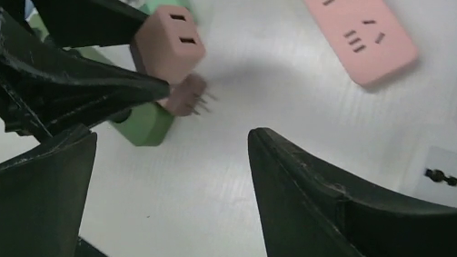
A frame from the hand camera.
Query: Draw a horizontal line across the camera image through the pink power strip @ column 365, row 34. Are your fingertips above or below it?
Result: below
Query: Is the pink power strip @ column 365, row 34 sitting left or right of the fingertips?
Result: right
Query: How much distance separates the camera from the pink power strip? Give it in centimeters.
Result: 24.6
